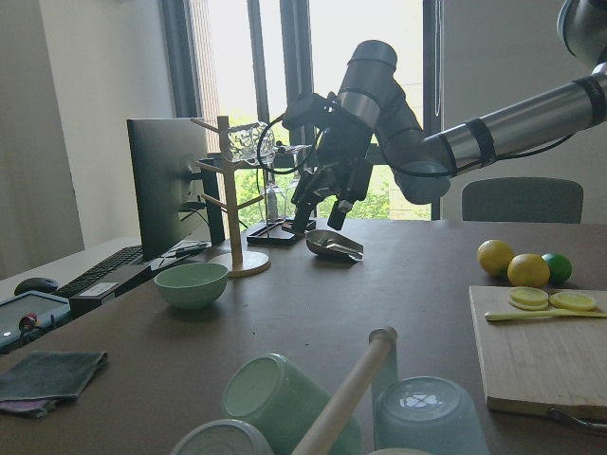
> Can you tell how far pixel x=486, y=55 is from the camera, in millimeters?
2206mm
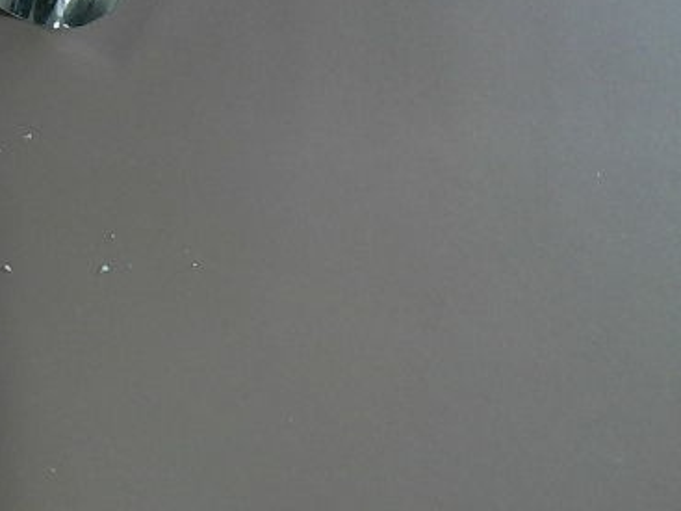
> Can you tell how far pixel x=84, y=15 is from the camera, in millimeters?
340mm
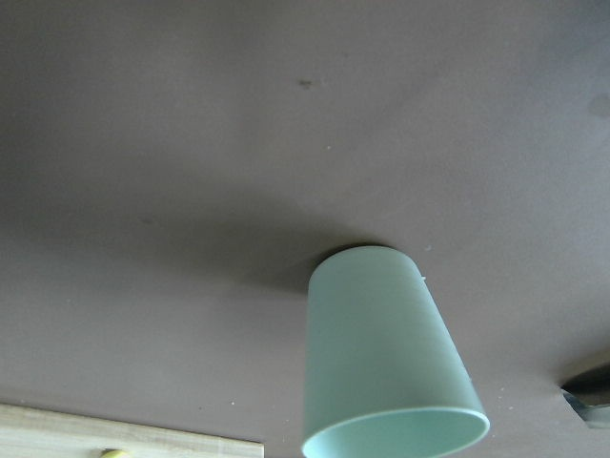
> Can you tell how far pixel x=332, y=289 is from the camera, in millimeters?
203mm
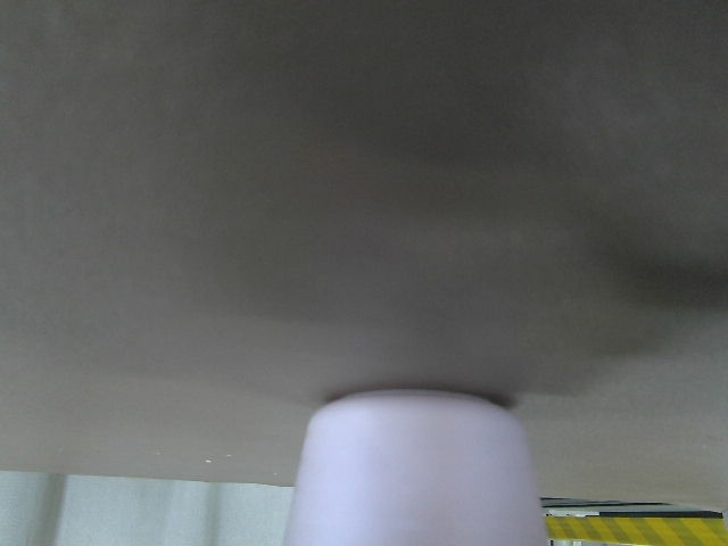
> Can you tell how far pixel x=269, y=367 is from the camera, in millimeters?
107mm
